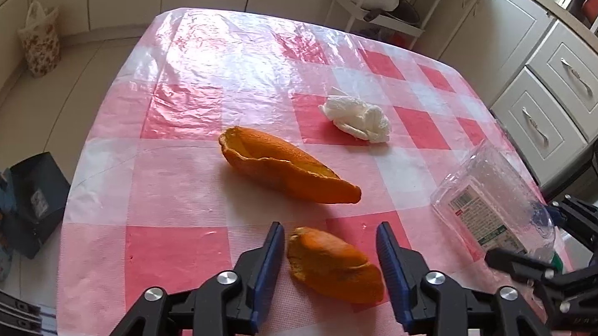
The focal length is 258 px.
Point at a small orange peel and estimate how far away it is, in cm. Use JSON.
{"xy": [333, 264], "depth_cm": 10.4}
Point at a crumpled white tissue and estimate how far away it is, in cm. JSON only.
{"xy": [356, 119], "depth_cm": 19.2}
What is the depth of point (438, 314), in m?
0.061
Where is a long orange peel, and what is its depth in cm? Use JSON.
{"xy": [284, 168], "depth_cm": 12.8}
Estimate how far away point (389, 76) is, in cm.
29.2
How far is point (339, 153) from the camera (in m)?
0.182
